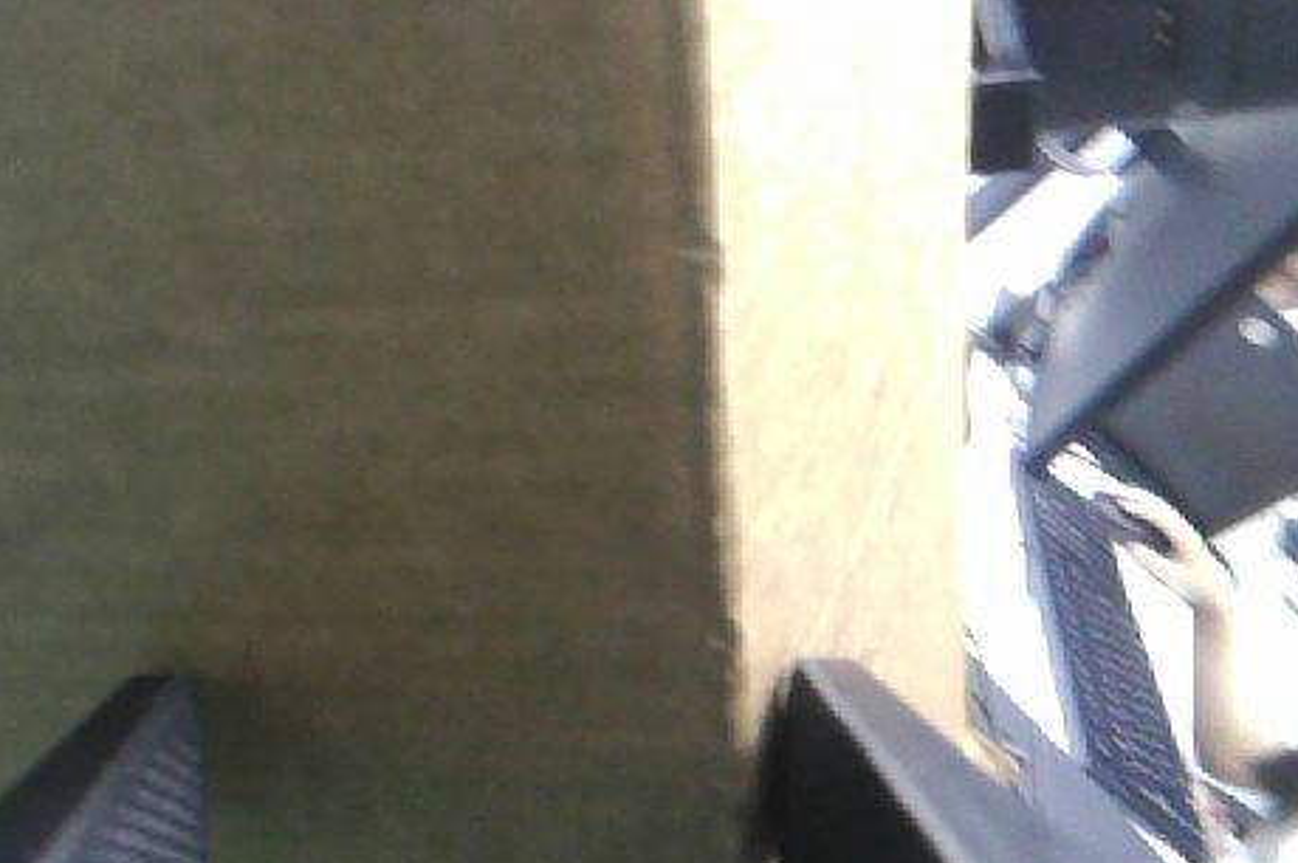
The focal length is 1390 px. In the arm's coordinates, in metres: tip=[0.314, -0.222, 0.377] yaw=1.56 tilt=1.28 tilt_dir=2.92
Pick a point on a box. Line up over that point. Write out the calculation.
Box: pixel (294, 303)
Going straight down, the gripper lands at: (501, 766)
Error right in the image ≈ -0.036 m
Error up in the image ≈ 0.012 m
Image right, in the arm's axes = (cos(yaw), sin(yaw)) = (cos(1.56), sin(1.56)) = (0.011, 1.000)
Image up, in the arm's axes = (-sin(yaw), cos(yaw)) = (-1.000, 0.011)
Move = error right · image right + error up · image up = -0.036 · (0.011, 1.000) + 0.012 · (-1.000, 0.011) = (-0.012, -0.036) m
Target = tip + move = (0.314, -0.222) + (-0.012, -0.036) = (0.302, -0.258) m
Length of the move = √((-0.012)² + (-0.036)²) = 0.038 m
Lined up already (within 0.02 m)? 0.038 ≥ 0.02, so no
